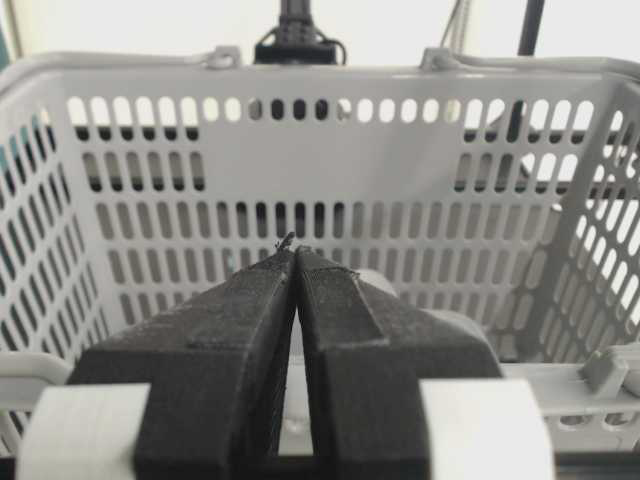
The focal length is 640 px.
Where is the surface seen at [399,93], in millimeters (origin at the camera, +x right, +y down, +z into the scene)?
(66, -103, 460)

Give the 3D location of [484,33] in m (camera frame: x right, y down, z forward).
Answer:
(0.337, -0.387, 1.215)

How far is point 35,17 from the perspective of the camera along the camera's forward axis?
1156mm

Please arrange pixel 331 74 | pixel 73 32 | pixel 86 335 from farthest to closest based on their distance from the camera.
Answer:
pixel 73 32 > pixel 86 335 > pixel 331 74

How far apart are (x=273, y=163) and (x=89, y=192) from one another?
0.149 meters

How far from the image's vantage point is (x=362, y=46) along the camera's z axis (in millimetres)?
1206

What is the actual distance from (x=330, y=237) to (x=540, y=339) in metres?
0.205

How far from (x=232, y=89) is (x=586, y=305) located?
12.46 inches

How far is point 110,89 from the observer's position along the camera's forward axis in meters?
0.457

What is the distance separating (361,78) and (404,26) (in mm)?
812

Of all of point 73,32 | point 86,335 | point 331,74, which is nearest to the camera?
point 331,74

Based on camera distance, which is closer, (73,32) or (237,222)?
(237,222)

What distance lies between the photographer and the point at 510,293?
0.568 meters

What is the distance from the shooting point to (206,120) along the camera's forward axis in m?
0.482

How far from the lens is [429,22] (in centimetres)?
119.5

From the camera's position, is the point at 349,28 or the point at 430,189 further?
the point at 349,28

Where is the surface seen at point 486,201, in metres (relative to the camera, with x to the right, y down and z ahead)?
(0.147, -0.028, 0.526)

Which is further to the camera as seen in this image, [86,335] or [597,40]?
[597,40]

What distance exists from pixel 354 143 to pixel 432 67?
0.082 m

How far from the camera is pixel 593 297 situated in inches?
19.09

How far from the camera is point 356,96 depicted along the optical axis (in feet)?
1.504

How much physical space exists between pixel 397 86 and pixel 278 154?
10.7cm

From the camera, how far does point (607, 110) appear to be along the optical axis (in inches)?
18.44
